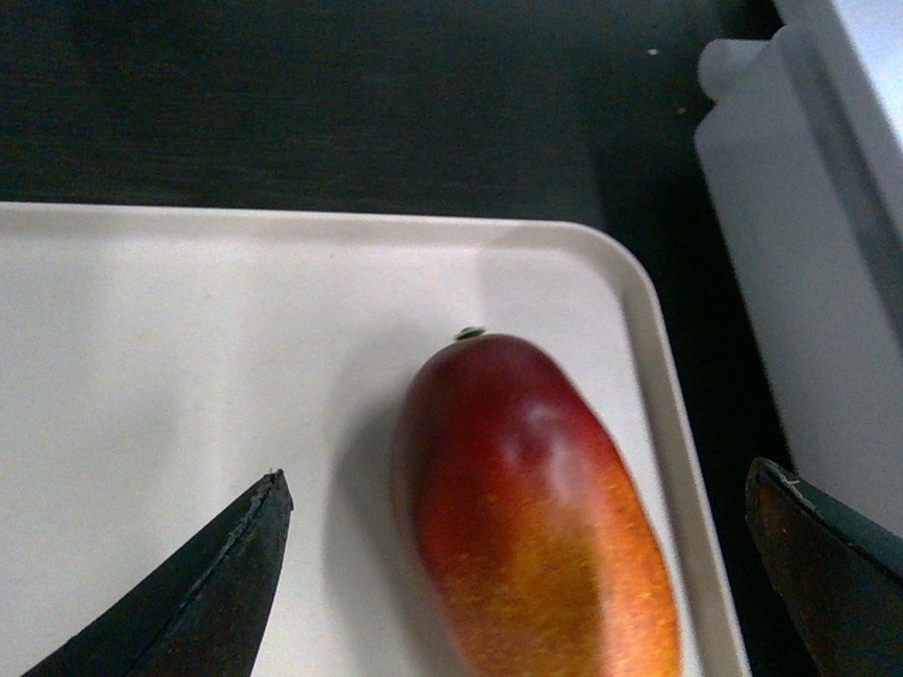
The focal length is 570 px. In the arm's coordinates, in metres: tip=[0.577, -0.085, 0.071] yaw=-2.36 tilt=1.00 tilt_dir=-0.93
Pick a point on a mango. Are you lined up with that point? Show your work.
Mango: pixel (529, 509)
Where the gripper would land, going straight down: (479, 510)
Offset right in the image: about 0.011 m
Offset up in the image: about -0.001 m
Image right, in the arm's axes = (cos(yaw), sin(yaw)) = (cos(-2.36), sin(-2.36)) = (-0.710, -0.704)
Image up, in the arm's axes = (-sin(yaw), cos(yaw)) = (0.704, -0.710)
Move = offset right * image right + offset up * image up = 0.011 * (-0.710, -0.704) + (-0.001) * (0.704, -0.710) = (-0.009, -0.007) m
New position = tip + move = (0.577, -0.085) + (-0.009, -0.007) = (0.568, -0.092) m
Distance to move = sqrt((-0.009)^2 + (-0.007)^2) = 0.011 m
Lined up (within 0.02 m)? 0.011 < 0.02, so yes
